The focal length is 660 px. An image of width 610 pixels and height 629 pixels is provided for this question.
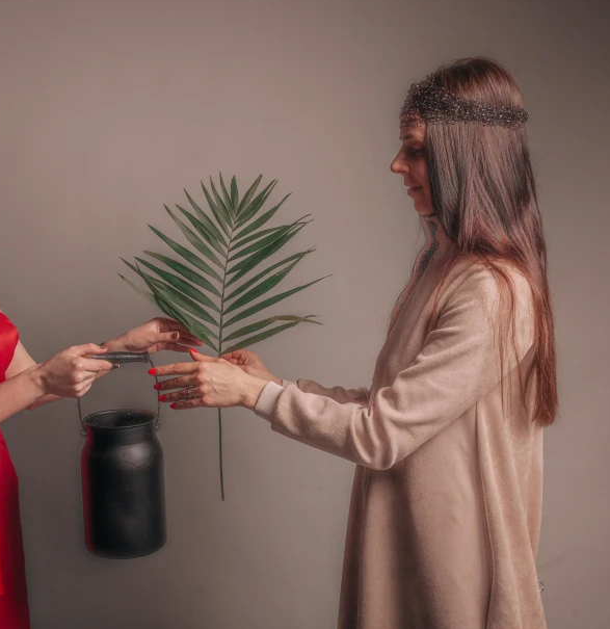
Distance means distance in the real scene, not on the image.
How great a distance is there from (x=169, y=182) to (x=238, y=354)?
0.71 metres

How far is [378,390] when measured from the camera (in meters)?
1.42

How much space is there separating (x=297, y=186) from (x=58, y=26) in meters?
0.90

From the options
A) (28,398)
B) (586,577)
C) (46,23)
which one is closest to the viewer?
(28,398)

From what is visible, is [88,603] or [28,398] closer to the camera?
[28,398]

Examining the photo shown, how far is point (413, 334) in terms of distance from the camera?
4.63 ft

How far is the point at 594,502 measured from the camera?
2.50 metres

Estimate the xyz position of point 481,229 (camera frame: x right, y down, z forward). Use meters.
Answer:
(0.36, -0.17, 1.33)

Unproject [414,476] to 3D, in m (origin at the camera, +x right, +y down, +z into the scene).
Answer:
(0.23, 0.34, 1.39)

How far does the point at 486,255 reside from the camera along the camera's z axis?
1325mm

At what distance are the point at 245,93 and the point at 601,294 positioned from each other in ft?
4.81

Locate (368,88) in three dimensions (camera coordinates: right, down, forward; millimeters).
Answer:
(215, -766, 2213)

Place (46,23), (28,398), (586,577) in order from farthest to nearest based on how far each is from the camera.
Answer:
(586,577) > (46,23) > (28,398)

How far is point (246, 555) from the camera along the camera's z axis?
236 centimetres

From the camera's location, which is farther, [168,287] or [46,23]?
[46,23]

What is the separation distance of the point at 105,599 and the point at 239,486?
0.61 m

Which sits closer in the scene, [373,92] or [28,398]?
[28,398]

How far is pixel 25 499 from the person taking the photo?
7.40 ft

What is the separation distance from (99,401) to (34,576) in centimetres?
66

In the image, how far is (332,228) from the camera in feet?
7.40

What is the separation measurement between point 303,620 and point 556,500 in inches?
41.2

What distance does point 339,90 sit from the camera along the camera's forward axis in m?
2.20

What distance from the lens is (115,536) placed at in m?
1.81
